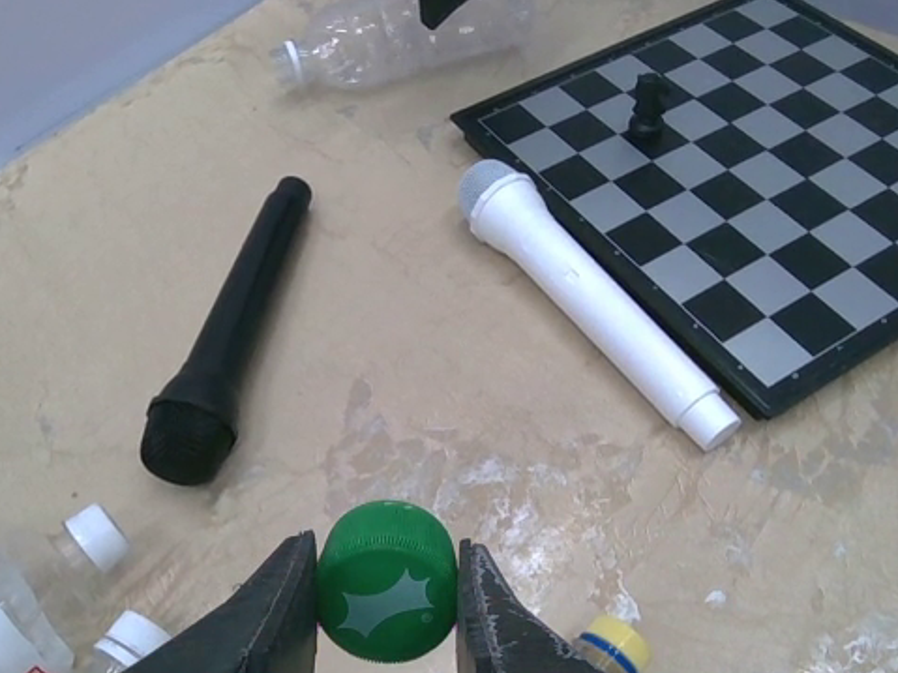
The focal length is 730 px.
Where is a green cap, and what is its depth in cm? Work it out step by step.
Pixel: (387, 563)
Opposite edges: (387, 501), (387, 660)
Apparent size = 660 - 501 = 159 px
Actual size ≈ 3.0 cm
Distance from the camera = focal length · actual size / apparent size = 730 · 3.0 / 159 = 13.8 cm
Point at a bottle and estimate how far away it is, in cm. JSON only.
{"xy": [370, 38], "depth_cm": 58.4}
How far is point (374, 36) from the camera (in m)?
0.58
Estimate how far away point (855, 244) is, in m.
0.45
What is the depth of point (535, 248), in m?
0.44
